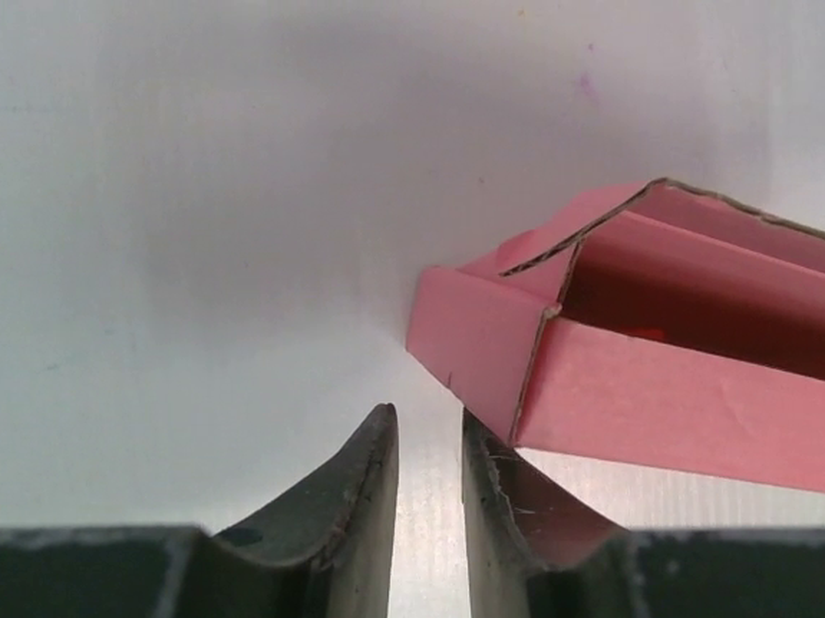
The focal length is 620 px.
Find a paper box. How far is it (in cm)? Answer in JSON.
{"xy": [742, 387], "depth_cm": 11.3}
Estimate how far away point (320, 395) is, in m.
0.172
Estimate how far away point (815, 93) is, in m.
0.209
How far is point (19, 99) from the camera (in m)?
0.145
